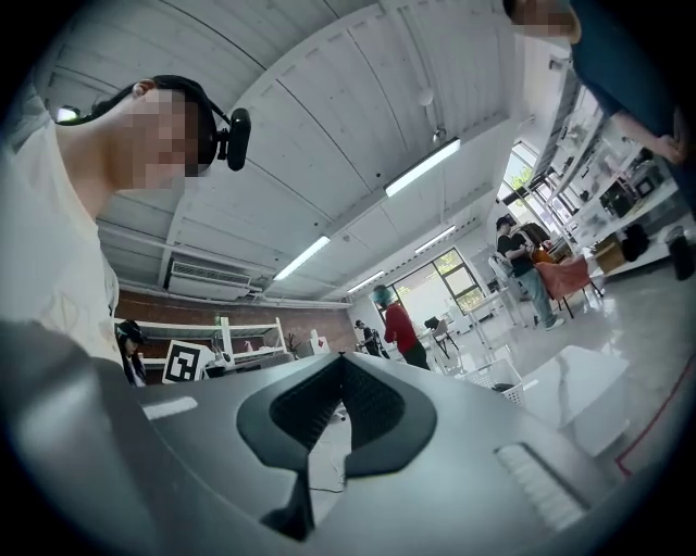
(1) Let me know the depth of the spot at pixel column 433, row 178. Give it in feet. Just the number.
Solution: 8.0
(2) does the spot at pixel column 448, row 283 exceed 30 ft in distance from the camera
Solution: No.
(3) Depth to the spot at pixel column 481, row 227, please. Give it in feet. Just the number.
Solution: 14.7
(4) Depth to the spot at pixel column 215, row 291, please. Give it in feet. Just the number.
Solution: 7.9
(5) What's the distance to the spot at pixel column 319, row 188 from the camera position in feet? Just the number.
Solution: 6.4
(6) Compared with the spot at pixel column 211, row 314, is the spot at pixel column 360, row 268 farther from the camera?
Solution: Yes.
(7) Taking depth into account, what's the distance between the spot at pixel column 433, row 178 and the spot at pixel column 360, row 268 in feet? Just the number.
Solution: 9.0
